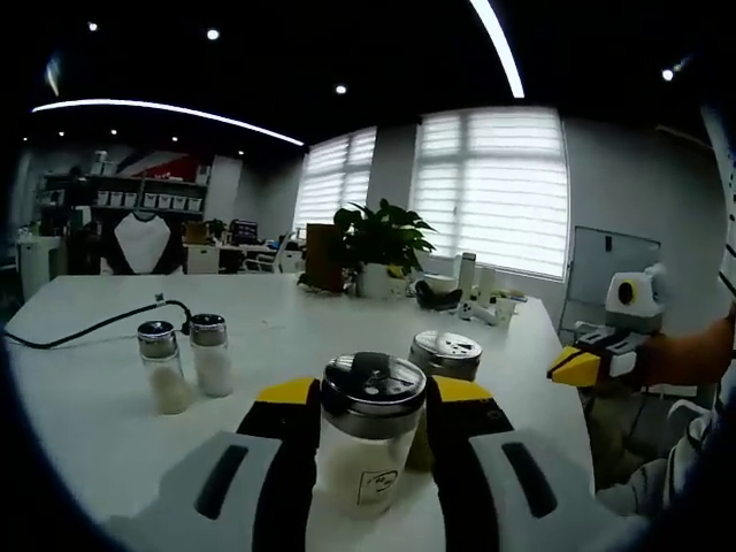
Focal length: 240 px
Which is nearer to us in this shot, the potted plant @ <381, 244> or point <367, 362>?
point <367, 362>
